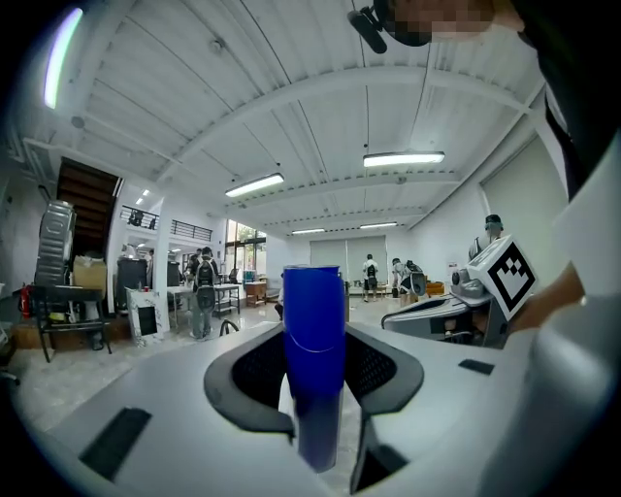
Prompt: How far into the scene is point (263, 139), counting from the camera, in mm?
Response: Roughly 1678 millimetres

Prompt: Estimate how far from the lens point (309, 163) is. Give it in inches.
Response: Roughly 88.1 inches

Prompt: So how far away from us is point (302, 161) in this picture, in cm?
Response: Roughly 219.3 centimetres

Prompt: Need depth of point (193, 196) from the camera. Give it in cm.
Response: Roughly 265.6 centimetres

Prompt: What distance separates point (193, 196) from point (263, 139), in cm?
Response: Roughly 221.7 centimetres

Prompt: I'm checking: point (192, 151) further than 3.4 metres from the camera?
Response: No

